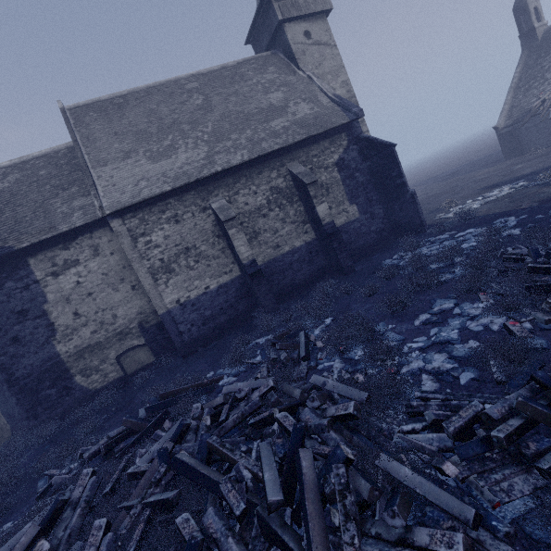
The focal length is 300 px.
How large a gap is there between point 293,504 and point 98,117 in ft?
57.7

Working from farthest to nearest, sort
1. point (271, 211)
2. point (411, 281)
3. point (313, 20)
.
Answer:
point (313, 20) > point (271, 211) > point (411, 281)

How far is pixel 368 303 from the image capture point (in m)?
10.2

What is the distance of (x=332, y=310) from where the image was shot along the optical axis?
11.0m

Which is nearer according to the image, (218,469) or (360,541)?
(360,541)

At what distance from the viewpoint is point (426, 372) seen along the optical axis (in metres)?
5.79

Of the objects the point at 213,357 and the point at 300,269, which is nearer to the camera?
the point at 213,357

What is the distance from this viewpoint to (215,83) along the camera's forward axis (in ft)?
53.1

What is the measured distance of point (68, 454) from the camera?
883 cm

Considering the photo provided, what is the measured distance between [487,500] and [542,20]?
131ft

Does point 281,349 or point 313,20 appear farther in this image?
point 313,20

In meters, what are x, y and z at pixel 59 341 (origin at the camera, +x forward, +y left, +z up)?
(12.26, 8.91, -2.70)

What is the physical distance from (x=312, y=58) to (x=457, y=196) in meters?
13.5

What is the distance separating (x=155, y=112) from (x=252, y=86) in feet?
18.1

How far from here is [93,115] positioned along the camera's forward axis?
14.5 m

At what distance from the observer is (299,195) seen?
14.8 metres

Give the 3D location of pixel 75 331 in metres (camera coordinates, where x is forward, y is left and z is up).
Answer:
(12.44, 8.39, -2.36)

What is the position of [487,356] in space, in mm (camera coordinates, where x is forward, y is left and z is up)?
(5284, -3745, -1434)

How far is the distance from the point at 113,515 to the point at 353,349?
19.1ft

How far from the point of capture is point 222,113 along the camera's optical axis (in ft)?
49.8

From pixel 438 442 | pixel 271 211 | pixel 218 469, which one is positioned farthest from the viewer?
pixel 271 211

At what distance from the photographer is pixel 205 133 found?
14.5 meters

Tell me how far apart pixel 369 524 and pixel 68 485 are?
7.34 meters
